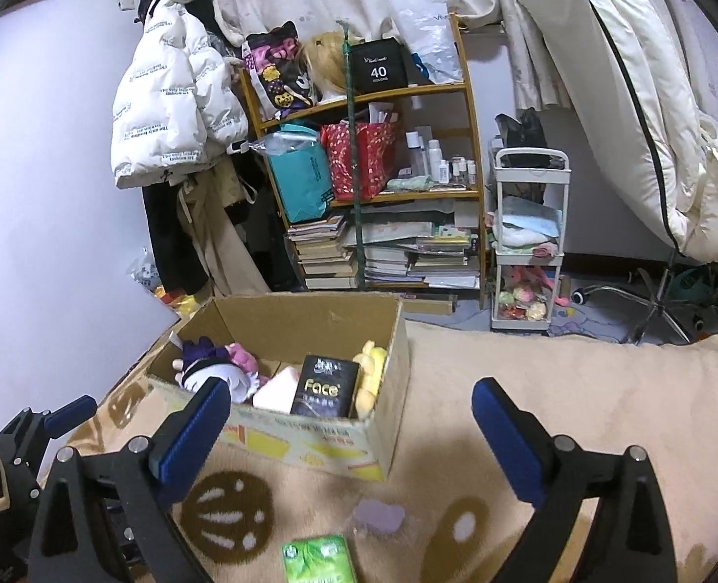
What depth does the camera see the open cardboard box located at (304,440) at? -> 21.2 centimetres
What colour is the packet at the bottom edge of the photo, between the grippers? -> The packet is green.
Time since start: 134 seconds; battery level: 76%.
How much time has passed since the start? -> 134 seconds have passed since the start.
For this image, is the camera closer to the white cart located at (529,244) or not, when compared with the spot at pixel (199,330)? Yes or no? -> no
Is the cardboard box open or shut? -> Open at the top
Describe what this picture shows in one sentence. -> Robot grippers reach over a blanket-covered surface holding a box of plush toys and other items, with a cluttered shelf, a small cart and hanging clothes behind.
